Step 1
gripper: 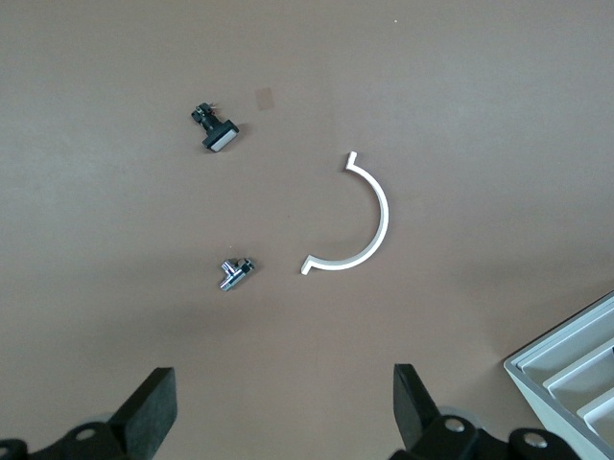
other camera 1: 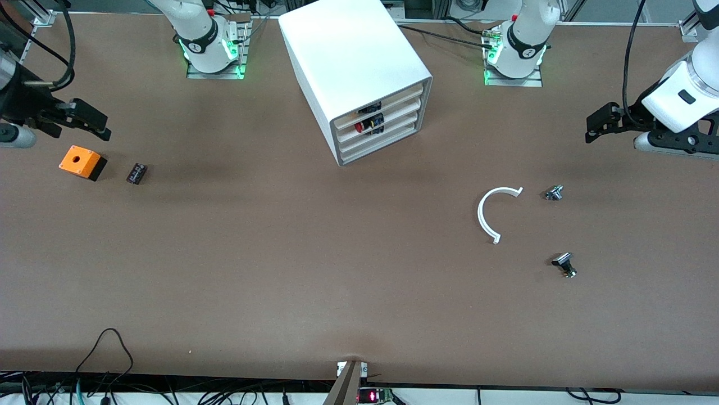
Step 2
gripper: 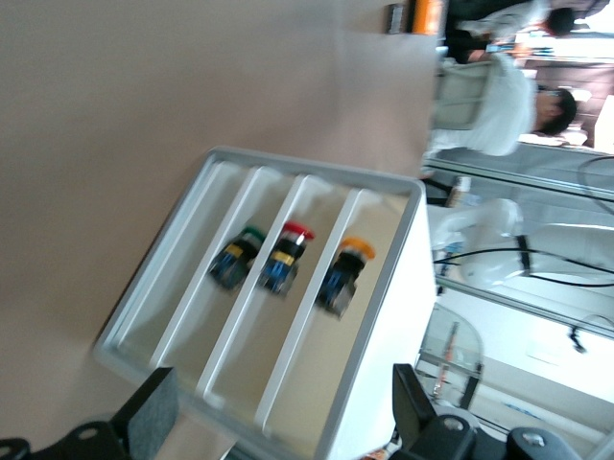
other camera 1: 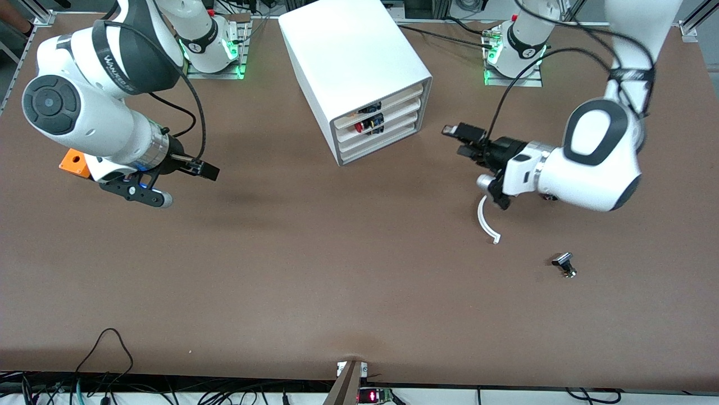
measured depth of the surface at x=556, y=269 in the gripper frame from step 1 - 58.2 centimetres
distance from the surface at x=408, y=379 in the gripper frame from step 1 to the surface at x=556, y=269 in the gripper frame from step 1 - 57.3 centimetres
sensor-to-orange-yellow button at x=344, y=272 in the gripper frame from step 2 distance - 36.5 centimetres
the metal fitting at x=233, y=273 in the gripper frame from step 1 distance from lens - 55.3 centimetres
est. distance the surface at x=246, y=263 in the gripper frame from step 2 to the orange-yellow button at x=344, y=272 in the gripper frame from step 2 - 12.4 centimetres
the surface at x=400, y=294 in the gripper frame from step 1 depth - 58.4 centimetres
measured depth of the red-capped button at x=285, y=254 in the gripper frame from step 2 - 38.4 centimetres
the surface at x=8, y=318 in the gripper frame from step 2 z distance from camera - 33.4 centimetres
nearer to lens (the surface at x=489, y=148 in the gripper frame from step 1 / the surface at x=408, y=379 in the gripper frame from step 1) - the surface at x=408, y=379 in the gripper frame from step 1
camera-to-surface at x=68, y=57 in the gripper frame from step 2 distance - 32.3 centimetres
